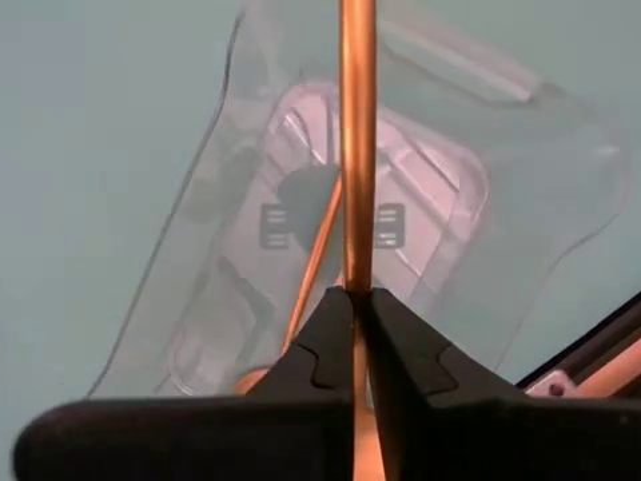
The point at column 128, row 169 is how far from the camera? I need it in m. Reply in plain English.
The estimated depth of the point at column 128, row 169 from the camera is 0.281 m.
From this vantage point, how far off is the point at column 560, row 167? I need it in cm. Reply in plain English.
The camera is separated from the point at column 560, row 167 by 27.7 cm.
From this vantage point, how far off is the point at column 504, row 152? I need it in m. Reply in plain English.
The depth of the point at column 504, row 152 is 0.277 m.
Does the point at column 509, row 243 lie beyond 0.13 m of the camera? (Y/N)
Y
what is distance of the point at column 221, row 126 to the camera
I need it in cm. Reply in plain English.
The distance between the lens and the point at column 221, row 126 is 27.7 cm.
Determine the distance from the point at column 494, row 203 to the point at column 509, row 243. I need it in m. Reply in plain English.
The straight-line distance between the point at column 494, row 203 and the point at column 509, row 243 is 0.028 m.
